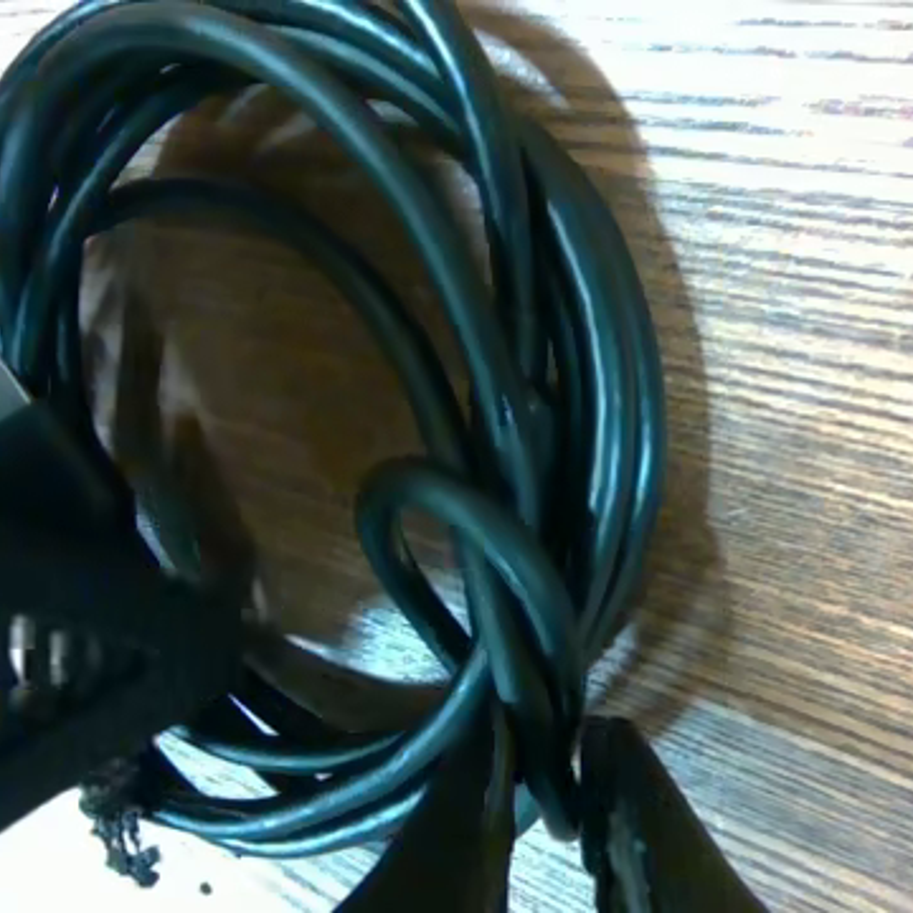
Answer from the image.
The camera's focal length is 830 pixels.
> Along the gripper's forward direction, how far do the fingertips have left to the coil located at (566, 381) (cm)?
2 cm
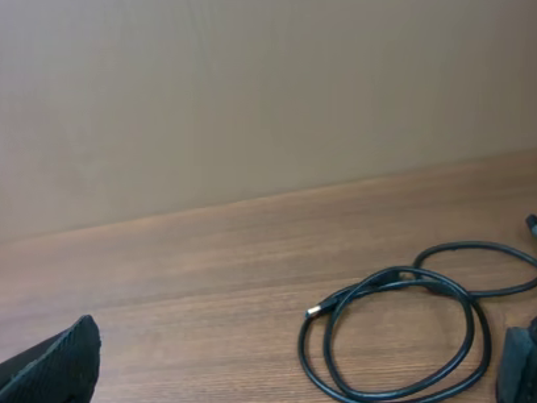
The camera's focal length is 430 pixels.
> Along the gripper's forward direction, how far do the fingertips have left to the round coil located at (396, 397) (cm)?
13 cm
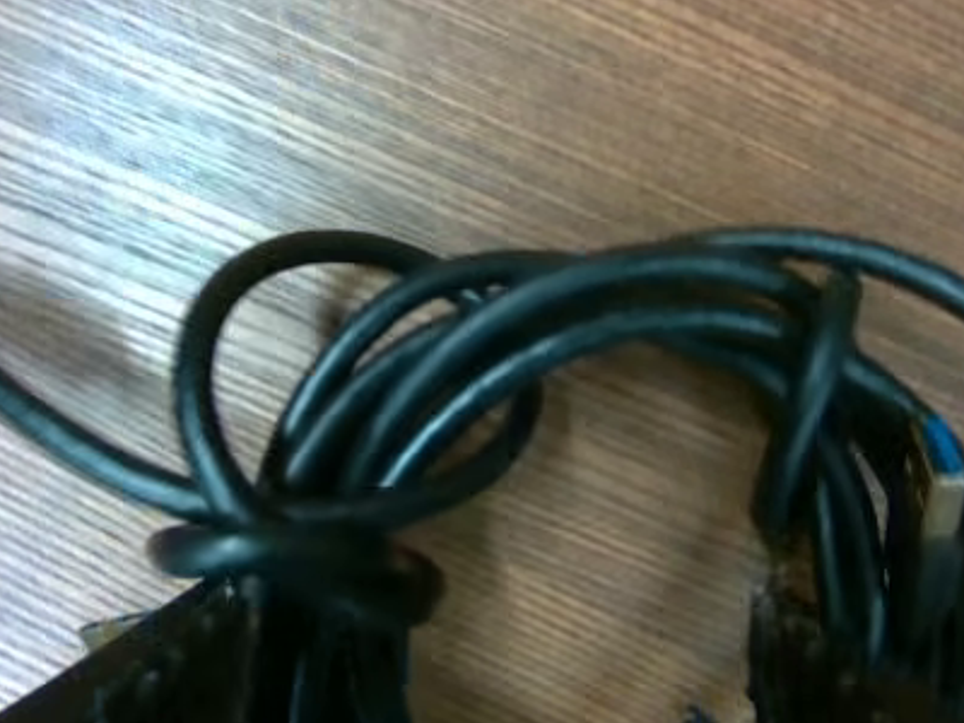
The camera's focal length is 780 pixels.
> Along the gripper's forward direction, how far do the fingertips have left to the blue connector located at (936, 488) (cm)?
2 cm
